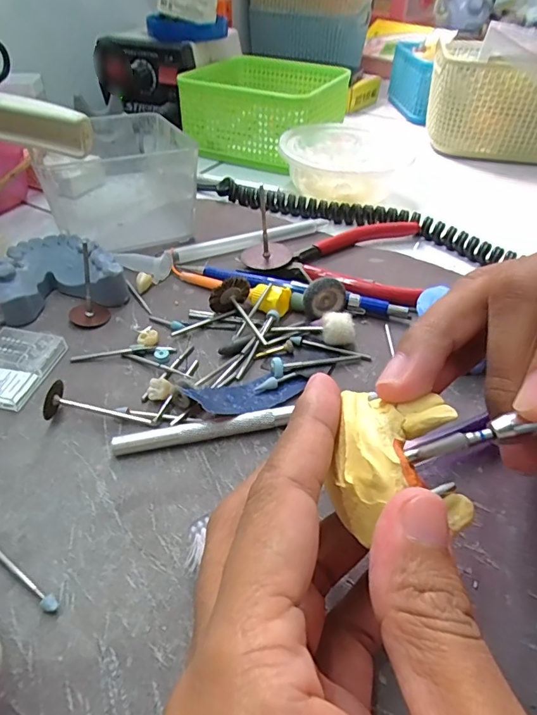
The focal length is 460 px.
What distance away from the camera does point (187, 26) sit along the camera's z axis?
0.43m

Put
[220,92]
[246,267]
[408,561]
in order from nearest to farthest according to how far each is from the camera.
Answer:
[408,561] < [246,267] < [220,92]

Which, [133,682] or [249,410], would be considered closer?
[133,682]

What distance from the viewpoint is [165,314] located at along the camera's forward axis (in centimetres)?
25.8

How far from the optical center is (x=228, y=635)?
0.266 ft

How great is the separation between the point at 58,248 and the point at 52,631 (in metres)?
0.21

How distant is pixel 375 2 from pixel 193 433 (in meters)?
0.83

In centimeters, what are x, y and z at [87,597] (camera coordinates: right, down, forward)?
(-5.8, 7.7, 14.9)

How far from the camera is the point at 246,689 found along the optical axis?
0.07 meters

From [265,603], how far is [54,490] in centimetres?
12.3

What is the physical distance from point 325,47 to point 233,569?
713 mm

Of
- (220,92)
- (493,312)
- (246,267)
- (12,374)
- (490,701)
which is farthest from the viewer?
(220,92)

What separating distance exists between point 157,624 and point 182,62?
0.45 metres

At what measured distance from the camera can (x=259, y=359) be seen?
0.23 metres

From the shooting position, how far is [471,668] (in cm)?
8.2

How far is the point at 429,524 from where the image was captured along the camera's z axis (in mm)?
103

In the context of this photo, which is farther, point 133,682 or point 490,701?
point 133,682

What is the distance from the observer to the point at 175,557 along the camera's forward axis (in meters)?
0.16

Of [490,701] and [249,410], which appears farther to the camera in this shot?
[249,410]

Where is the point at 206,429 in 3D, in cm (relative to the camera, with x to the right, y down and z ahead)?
(-2.6, 3.0, 19.3)

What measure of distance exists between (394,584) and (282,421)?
109 mm

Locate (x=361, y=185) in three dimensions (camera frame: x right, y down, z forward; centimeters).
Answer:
(7.4, -13.6, 36.7)

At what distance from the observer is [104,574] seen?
0.15m
